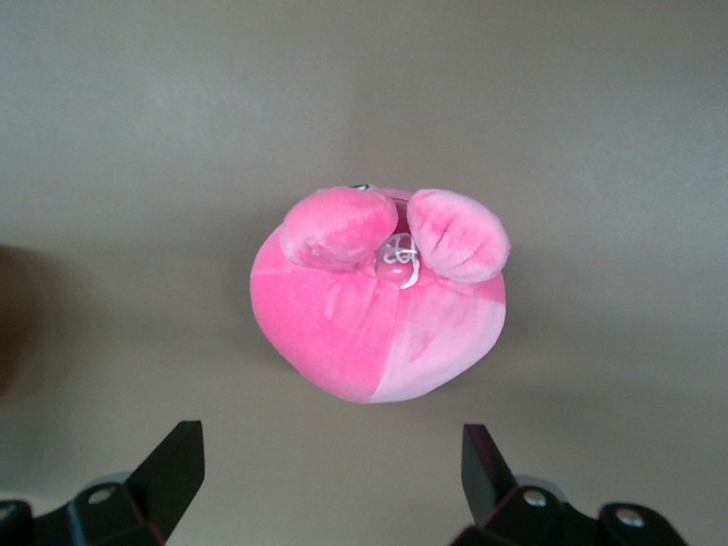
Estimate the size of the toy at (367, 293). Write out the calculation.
Physical size: about 17.6 cm
Endpoints: (250, 287), (504, 302)
Size in pixels = sqrt((504 - 250)^2 + (302 - 287)^2) = 254 px
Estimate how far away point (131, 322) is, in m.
0.409
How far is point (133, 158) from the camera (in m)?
0.384
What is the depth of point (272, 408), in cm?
41.6
